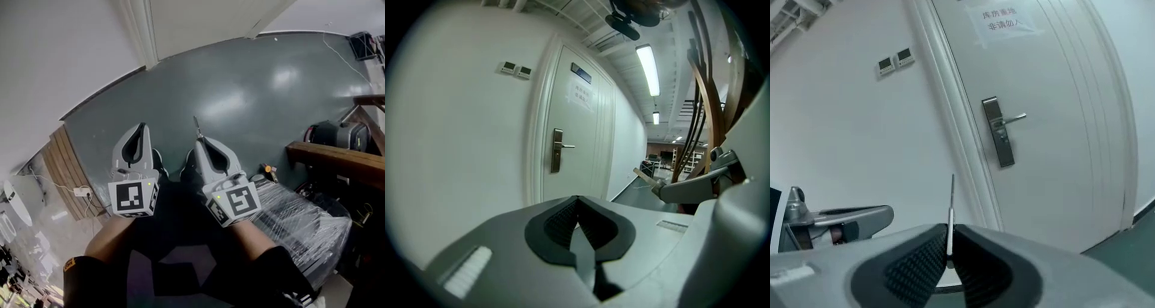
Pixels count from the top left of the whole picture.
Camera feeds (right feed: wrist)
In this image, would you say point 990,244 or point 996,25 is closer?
point 990,244

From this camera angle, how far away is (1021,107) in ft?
2.17

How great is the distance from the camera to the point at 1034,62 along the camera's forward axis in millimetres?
625

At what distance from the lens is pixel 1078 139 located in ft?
2.22

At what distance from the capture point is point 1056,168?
27.67 inches

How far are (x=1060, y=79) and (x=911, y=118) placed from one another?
0.75 metres

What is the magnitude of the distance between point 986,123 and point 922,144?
313 millimetres

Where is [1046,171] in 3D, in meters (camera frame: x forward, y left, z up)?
(0.707, -0.418, -0.089)

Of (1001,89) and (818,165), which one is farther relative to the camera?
(818,165)

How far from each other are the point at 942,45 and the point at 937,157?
1.762 ft

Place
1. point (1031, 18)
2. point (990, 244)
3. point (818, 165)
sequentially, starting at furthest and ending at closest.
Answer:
1. point (818, 165)
2. point (1031, 18)
3. point (990, 244)

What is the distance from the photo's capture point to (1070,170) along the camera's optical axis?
70.2 cm

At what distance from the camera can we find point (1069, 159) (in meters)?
0.69

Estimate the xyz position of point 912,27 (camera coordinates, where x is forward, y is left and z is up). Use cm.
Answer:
(59.7, 24.3, 63.7)

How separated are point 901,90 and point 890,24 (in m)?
0.40

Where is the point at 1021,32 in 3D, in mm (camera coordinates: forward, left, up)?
(600, -301, 594)

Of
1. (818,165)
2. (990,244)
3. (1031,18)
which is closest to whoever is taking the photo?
(990,244)

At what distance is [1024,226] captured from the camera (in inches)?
29.88

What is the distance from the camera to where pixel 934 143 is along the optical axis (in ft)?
2.27

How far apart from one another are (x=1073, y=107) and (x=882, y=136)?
96.6cm

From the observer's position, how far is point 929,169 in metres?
0.71

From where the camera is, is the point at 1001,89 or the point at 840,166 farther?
the point at 840,166

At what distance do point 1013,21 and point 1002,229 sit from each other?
42.49 inches
